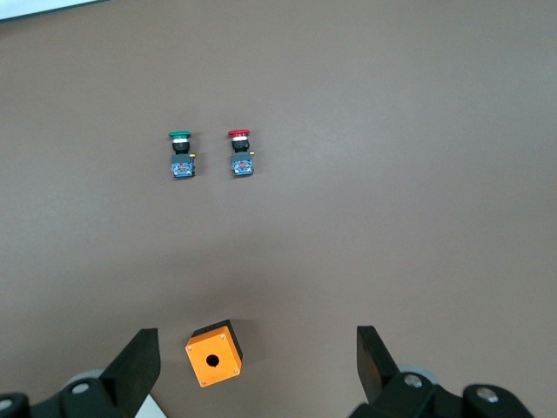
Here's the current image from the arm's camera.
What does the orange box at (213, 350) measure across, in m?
Approximately 0.087 m.
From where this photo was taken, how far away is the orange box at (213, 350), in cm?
Approximately 56.8 cm.
